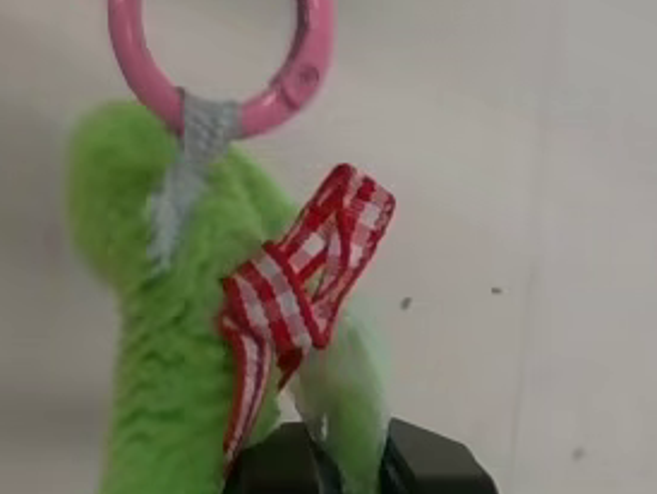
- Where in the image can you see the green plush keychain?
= (x=154, y=430)
